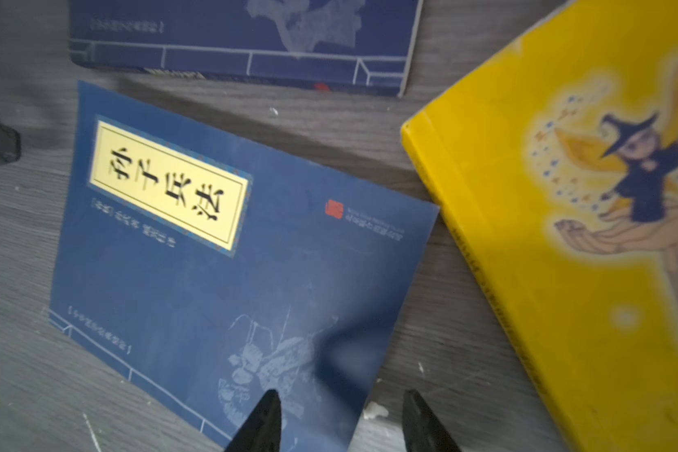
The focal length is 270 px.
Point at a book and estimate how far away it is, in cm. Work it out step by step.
Pixel: (236, 262)
Edges: (168, 407), (260, 144)
Span in pixels = sqrt((260 - 168)^2 + (407 - 144)^2) = 279 px
Real span ≈ 12.8 cm
Depth = focal length * real span / span in pixels = 270 * 12.8 / 279 = 12.4 cm
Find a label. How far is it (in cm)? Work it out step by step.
Pixel: (190, 192)
Edges: (153, 214), (179, 151)
Span in pixels = sqrt((179 - 153)^2 + (214 - 151)^2) = 68 px
Real span ≈ 3.1 cm
Depth = focal length * real span / span in pixels = 270 * 3.1 / 68 = 12.3 cm
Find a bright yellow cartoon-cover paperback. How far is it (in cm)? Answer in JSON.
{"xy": [581, 153], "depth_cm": 8.0}
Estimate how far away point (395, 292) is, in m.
0.099
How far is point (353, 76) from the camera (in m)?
0.107
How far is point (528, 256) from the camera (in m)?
0.086
